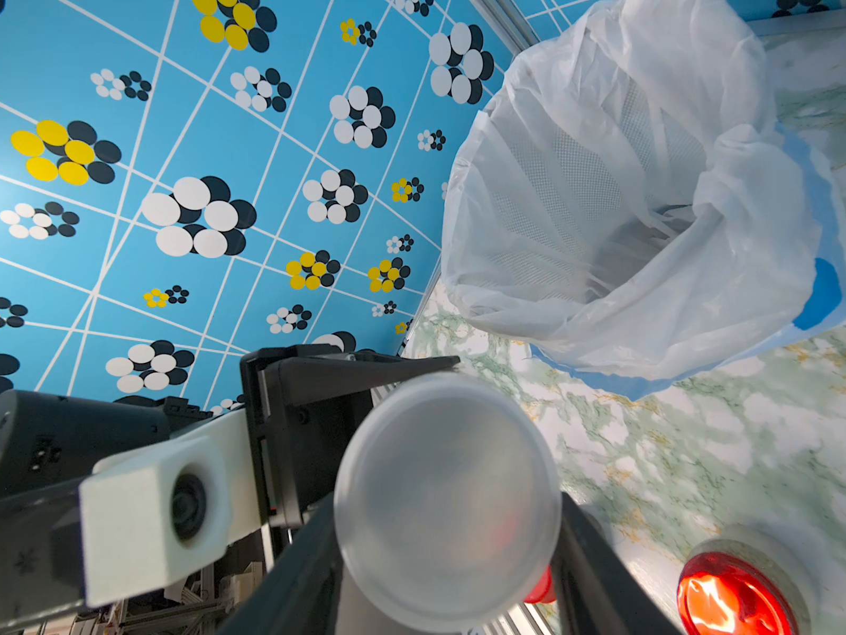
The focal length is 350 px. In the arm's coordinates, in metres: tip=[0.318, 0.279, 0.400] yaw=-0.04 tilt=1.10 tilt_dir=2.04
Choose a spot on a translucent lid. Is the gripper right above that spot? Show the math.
Translucent lid: pixel (449, 500)
Spot straight below the gripper: (439, 512)
Error right in the image ~ 0.010 m
Error up in the image ~ 0.002 m
Image right, in the arm's axes = (cos(yaw), sin(yaw)) = (cos(-0.04), sin(-0.04)) = (0.999, -0.040)
Image up, in the arm's axes = (-sin(yaw), cos(yaw)) = (0.040, 0.999)
Move = error right * image right + error up * image up = 0.010 * (0.999, -0.040) + 0.002 * (0.040, 0.999) = (0.010, 0.002) m
New position = tip + move = (0.318, 0.279) + (0.010, 0.002) = (0.328, 0.281) m
Length of the move = sqrt(0.010**2 + 0.002**2) = 0.010 m
Lined up (within 0.02 m)? 0.010 < 0.02, so yes
